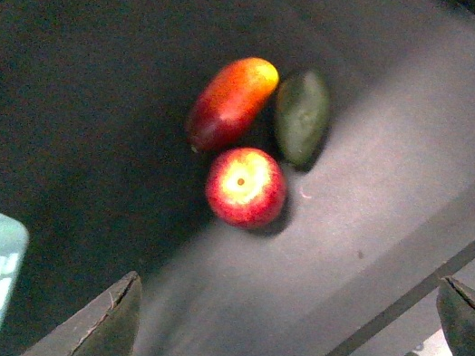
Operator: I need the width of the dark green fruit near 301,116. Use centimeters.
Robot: about 5.6 centimeters
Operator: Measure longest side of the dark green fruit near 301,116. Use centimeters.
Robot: about 10.1 centimeters
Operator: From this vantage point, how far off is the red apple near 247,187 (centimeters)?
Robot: about 32.7 centimeters
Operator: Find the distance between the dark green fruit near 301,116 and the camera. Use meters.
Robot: about 0.356 meters
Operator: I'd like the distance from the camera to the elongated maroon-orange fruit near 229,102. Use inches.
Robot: about 14.6 inches
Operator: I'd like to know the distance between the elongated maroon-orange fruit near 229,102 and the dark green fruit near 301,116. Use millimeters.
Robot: about 76 millimeters
